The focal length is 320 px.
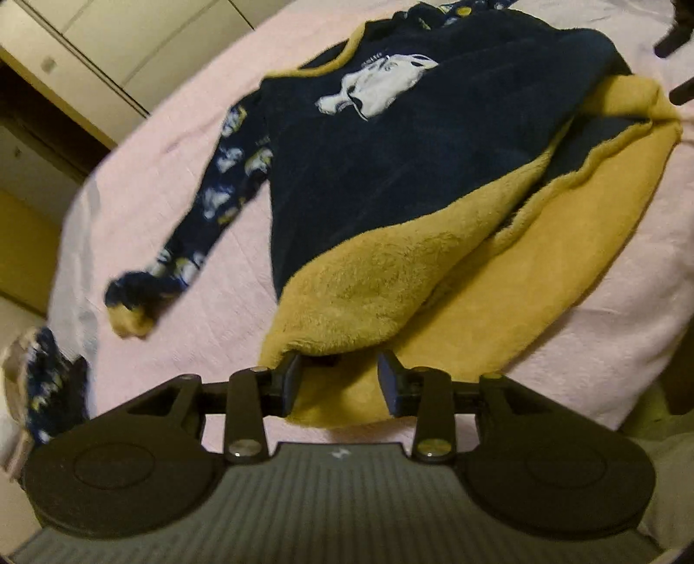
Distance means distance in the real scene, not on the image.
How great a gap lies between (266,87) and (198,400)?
0.534 meters

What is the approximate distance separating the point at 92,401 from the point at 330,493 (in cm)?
53.9

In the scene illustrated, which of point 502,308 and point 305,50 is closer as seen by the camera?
point 502,308

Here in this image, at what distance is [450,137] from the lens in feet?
0.753

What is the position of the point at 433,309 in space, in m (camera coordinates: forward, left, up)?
(0.177, -0.050, -0.015)

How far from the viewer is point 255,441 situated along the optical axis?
0.062 metres

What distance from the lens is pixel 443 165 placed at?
220mm

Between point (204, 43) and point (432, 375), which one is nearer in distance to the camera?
point (432, 375)

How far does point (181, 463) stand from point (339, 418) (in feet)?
0.395

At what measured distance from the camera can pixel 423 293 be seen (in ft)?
0.541

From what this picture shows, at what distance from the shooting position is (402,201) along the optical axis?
22.1cm

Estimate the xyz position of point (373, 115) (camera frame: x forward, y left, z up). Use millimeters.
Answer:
(299, -29, 171)

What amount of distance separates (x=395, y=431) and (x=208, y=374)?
17.9cm

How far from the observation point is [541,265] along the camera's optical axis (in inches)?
6.01

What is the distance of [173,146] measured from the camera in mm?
629

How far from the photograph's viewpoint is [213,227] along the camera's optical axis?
1.199ft

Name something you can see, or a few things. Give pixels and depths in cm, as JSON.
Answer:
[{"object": "yellow cuff", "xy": [130, 323], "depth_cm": 35.1}, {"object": "printed sleeve", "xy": [216, 204], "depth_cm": 38.1}, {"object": "pink bedcover", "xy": [194, 143], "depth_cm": 56.1}]

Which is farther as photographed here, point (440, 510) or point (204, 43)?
point (204, 43)
